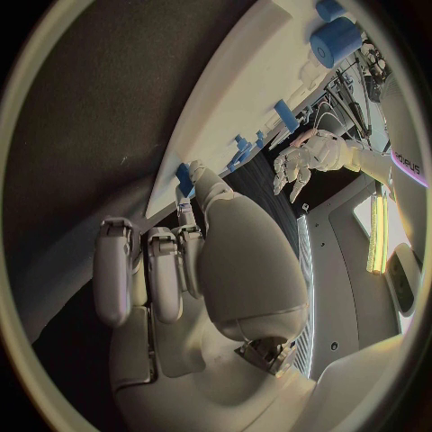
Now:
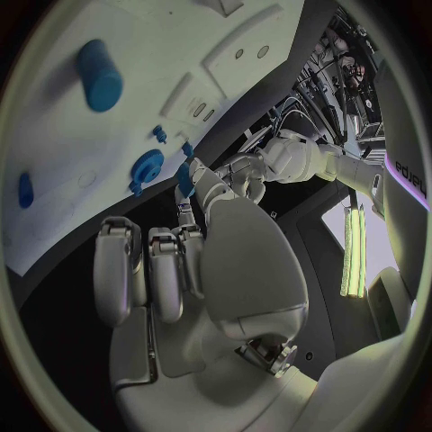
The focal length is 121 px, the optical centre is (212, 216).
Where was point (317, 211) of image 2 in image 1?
[349, 203]
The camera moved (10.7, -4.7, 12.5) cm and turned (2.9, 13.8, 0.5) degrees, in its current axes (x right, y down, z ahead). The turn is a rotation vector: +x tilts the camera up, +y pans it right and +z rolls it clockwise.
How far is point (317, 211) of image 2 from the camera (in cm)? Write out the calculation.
Match in image 1: (349, 203)
Lens distortion: too large to triangulate
Estimated depth ≈ 204.3 cm
